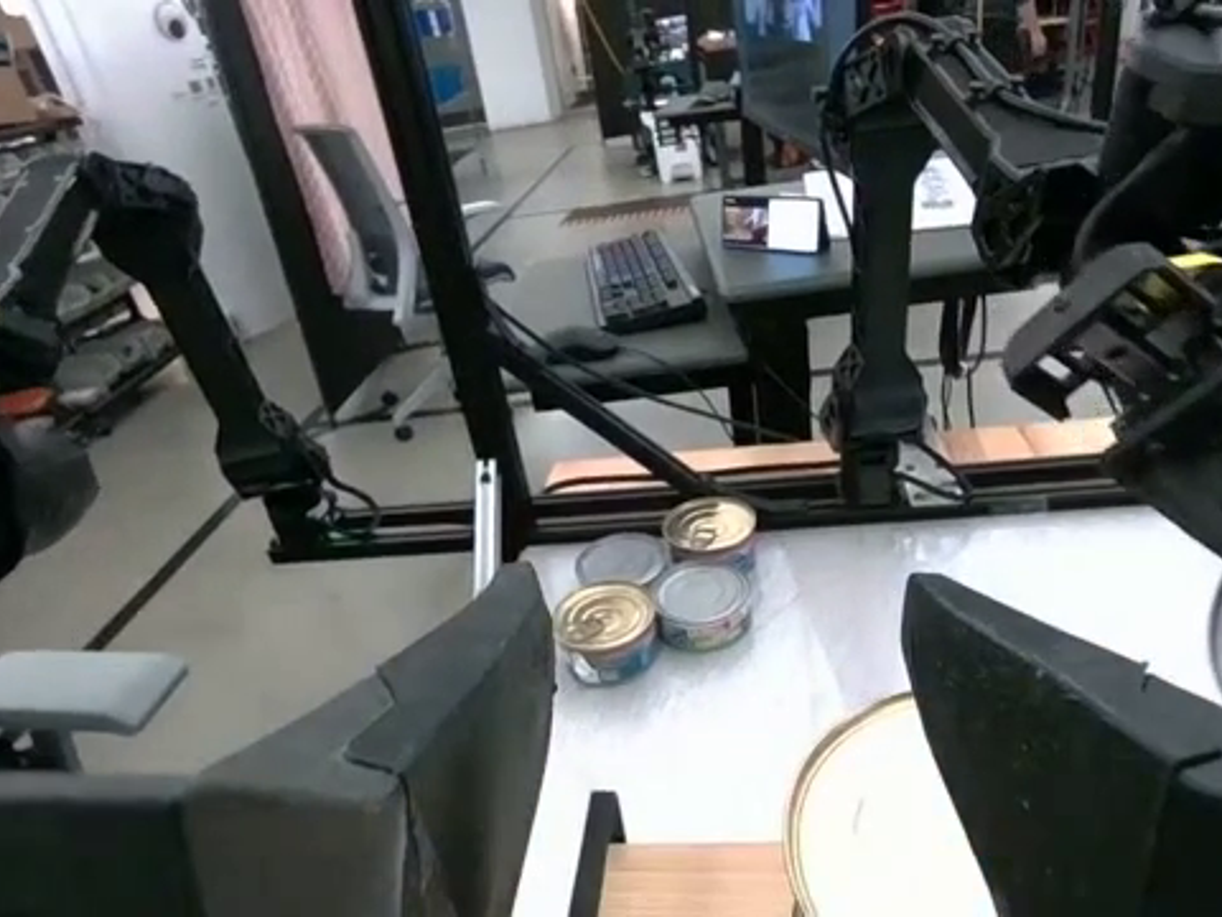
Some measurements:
[INFO] depth of the tin @ (x=706, y=594): 27.9 in
[INFO] the tin @ (x=706, y=594) est. width: 3.1 in
[INFO] Distance (the tin @ (x=706, y=594), the gold lid @ (x=604, y=612)): 3.5 in
